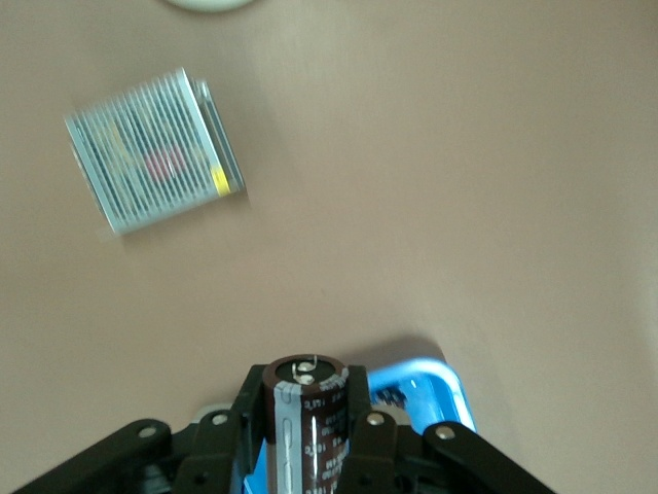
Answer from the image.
**Question:** Give the depth of the dark capacitor at <305, 427> relative to the camera. (Unit: m) Leave out the unit.
**Answer:** 0.13

**Question:** Where along the depth axis is the spot at <19, 196>, counting from the camera in m? Leave out the unit.
**Answer:** 0.37

**Question:** What's the z-distance of the spot at <553, 176> from the camera in m? Leave out the unit.
**Answer:** 0.37

**Question:** If you measured from the camera, would the spot at <198, 35> or the spot at <624, 466> be closer?
**Answer:** spot at <198, 35>

**Question:** How far away does the spot at <475, 43> sit from the point where this was shot in m? Leave out the unit.
**Answer:** 0.35

**Question:** So how far away from us is the spot at <59, 375> in this picture in m? Leave out the unit.
**Answer:** 0.40

**Question:** What depth would a depth sensor at the camera report for the spot at <514, 106> in m? Leave out the unit.
**Answer:** 0.36

